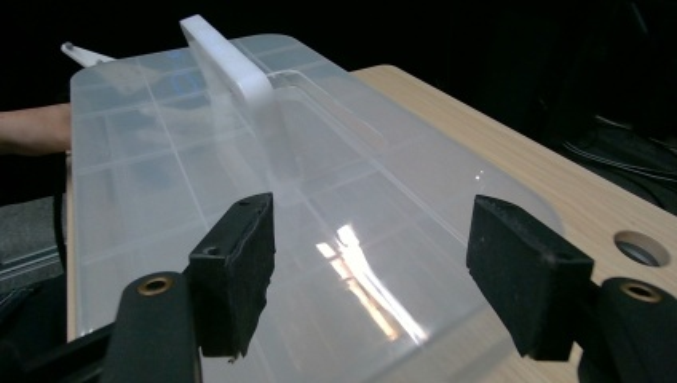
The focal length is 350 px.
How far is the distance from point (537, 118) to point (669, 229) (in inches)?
46.34

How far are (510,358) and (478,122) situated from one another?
0.382 metres

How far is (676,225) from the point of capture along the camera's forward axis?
1.244 feet

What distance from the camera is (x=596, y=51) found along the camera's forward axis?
1.115m

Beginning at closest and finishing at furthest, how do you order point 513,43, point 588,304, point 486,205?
point 588,304 → point 486,205 → point 513,43

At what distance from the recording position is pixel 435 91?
2.098 ft

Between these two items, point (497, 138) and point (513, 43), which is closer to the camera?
point (497, 138)

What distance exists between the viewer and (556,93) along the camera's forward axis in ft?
4.124

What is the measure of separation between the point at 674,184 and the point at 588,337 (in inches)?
75.77

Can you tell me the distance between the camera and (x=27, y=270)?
3.752 ft

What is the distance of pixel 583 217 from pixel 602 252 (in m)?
0.050

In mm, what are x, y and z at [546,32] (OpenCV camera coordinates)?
(714, -543, 1179)

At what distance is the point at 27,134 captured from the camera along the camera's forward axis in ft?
1.332

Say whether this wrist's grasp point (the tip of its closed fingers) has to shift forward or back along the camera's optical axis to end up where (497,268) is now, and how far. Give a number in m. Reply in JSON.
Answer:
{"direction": "back", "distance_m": 0.023}

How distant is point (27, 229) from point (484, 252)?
170.4 centimetres

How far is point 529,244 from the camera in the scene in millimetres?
75

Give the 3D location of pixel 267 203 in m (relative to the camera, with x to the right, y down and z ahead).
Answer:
(-0.019, 0.003, 0.094)

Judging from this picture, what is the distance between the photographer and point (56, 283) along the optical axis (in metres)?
0.401

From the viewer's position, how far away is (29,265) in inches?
45.60

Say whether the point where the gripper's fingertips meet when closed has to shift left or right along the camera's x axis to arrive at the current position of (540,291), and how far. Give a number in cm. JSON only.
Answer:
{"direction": "right", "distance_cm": 3.3}

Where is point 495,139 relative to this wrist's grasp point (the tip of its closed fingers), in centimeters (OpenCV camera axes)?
(22.5, -8.3, 40.2)

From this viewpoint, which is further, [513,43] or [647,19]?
[513,43]

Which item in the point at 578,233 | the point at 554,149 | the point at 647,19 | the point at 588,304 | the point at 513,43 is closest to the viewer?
the point at 588,304

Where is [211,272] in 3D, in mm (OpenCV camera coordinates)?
(-25, 16, 68)

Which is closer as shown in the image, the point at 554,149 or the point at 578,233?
the point at 578,233

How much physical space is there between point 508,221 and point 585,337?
0.029 metres

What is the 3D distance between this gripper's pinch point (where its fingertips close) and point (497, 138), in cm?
47.3
